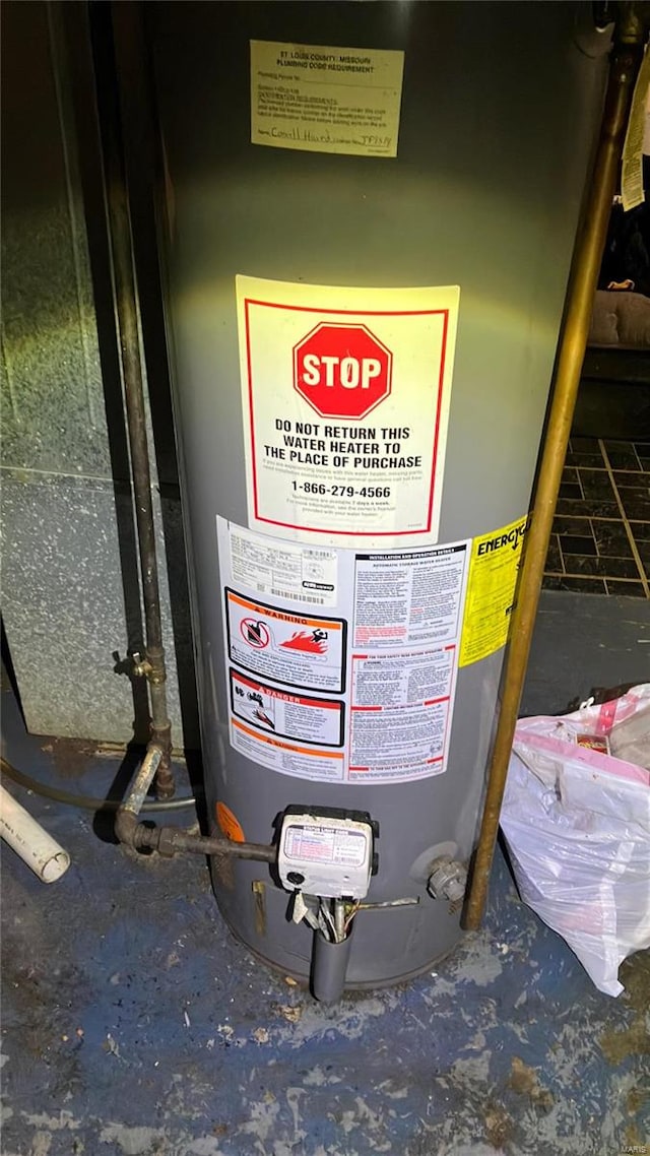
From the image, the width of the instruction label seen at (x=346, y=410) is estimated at 22cm.
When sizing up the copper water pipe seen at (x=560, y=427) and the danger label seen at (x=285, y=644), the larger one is the copper water pipe.
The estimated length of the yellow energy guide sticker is 18cm.
